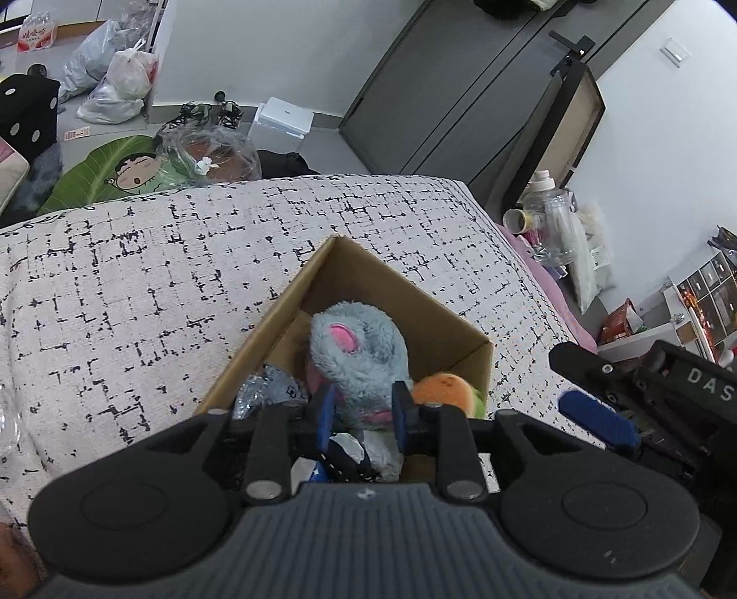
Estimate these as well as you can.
Which lies at a shorter distance from the camera: the burger plush near (444, 390) or the green leaf cushion near (106, 175)? Use a full sentence. Between the burger plush near (444, 390) and the green leaf cushion near (106, 175), the one closer to the camera is the burger plush.
I'd like the distance from the camera to the pink ear near (342, 335). (in centimetres) Use a full sentence. The distance from the camera to the pink ear near (342, 335) is 24.1 cm.
Estimate how far from the lens the white box near (283, 122) is. (in centimetres) Use a full sentence. The camera is separated from the white box near (283, 122) by 104.0 cm.
Less than 11 cm from the camera: is that where the open cardboard box near (441, 317) is? (yes/no) No.
What depth would a depth sensor at the camera report for point (612, 535), in centimetres? Tell me briefly. Measured from the camera, point (612, 535) is 3.8 cm away.
